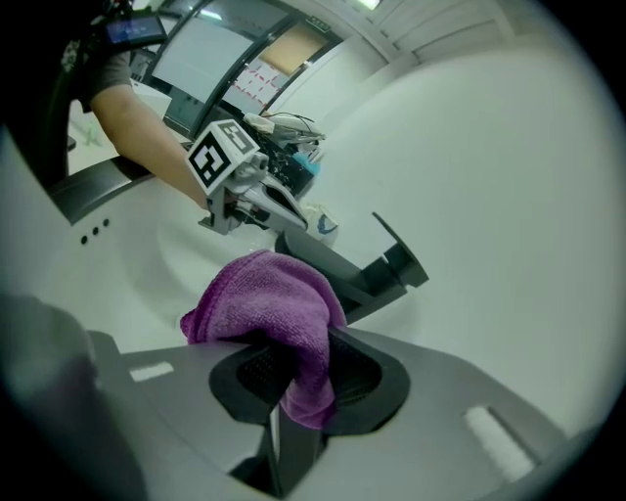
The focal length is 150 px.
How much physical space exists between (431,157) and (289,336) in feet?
1.413

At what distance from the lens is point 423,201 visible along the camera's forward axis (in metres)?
0.234

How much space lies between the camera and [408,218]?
0.802ft

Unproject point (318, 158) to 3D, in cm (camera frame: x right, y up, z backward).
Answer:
(3.8, 79.3, -114.5)

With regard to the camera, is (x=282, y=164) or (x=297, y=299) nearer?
(x=297, y=299)

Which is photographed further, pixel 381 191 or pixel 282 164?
pixel 282 164

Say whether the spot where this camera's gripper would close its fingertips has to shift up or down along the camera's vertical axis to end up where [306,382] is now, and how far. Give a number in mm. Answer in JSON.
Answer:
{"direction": "down", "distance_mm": 35}

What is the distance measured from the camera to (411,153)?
0.317 metres

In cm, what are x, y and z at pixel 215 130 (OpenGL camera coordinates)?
(-10.4, 12.7, -11.3)

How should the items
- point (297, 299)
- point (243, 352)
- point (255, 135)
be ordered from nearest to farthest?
point (243, 352), point (297, 299), point (255, 135)

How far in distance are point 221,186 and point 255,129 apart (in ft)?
2.460

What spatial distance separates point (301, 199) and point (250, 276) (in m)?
0.809

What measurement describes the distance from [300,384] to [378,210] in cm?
33.9

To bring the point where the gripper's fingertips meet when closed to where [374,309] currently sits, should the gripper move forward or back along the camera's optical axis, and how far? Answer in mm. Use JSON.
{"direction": "forward", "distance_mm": 58}

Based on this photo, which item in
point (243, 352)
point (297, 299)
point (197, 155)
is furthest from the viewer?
point (197, 155)

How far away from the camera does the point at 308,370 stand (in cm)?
7.9

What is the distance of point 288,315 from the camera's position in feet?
0.264

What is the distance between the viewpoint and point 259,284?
0.087 metres

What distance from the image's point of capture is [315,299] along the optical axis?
96 millimetres

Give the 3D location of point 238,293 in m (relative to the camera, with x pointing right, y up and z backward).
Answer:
(-0.046, -0.026, -0.082)

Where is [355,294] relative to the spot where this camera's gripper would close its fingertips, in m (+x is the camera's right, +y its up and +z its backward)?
(0.048, 0.010, -0.032)

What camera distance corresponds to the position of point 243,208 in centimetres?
18.2

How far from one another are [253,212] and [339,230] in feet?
0.839

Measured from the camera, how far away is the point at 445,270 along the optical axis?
15.7 centimetres

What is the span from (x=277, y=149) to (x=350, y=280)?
83.6cm

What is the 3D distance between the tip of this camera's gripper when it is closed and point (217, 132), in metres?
0.201
